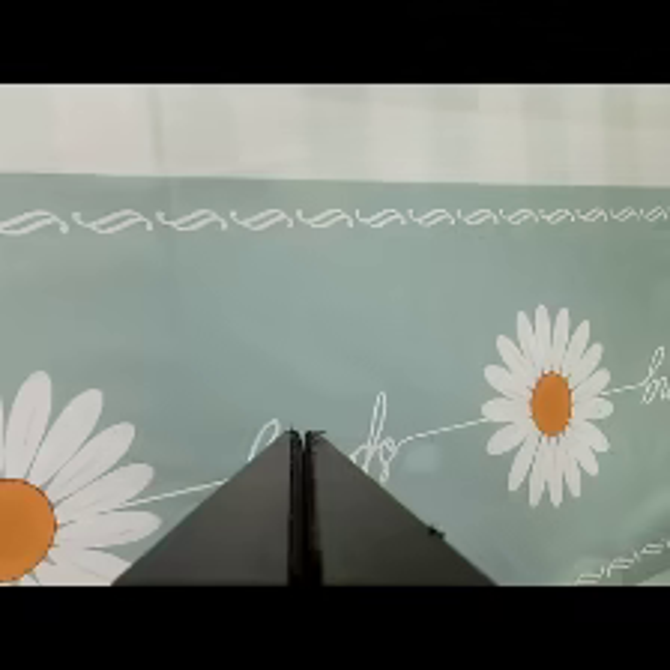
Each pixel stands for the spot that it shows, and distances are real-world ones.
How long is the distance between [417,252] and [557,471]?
6.54 inches

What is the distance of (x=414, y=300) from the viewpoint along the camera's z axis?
37.5 centimetres

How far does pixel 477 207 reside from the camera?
401 millimetres

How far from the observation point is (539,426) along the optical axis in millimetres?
427

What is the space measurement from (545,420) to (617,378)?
2.99 inches

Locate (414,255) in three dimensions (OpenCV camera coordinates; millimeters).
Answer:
(53, -48, 376)

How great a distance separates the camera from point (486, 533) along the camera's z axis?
1.310 ft

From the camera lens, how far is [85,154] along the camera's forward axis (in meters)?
0.281

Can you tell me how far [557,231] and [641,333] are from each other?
0.105 metres

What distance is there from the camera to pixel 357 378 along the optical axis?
0.353 m

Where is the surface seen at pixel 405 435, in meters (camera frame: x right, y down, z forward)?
(0.048, 0.045, 0.369)

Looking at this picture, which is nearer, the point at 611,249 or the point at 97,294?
the point at 97,294

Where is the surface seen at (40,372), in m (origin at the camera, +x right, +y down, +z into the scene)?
(-0.102, 0.010, 0.270)

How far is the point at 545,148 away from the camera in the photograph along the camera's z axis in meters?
0.433

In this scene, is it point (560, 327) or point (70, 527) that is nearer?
point (70, 527)

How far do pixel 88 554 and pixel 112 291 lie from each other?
0.338 feet

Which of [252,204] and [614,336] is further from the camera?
[614,336]

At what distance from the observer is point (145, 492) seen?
0.291 metres

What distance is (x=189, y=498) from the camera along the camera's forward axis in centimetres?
30.2

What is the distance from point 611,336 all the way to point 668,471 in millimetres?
112

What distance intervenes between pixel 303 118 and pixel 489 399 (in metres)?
0.184
